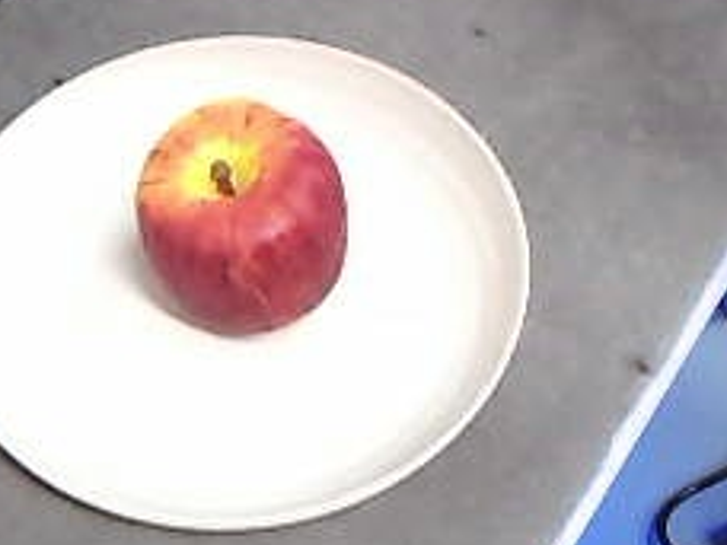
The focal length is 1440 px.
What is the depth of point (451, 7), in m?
0.578
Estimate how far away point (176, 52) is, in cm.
55.2
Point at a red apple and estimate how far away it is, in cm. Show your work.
Position in the image: (240, 189)
Edges: (192, 111), (294, 317)
Apparent size = √((294 - 192)² + (317 - 111)²) = 230 px
Physical size ≈ 7.5 cm
Depth = focal length · physical size / apparent size = 1440 · 7.5 / 230 = 47.0 cm
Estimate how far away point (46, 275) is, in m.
0.513
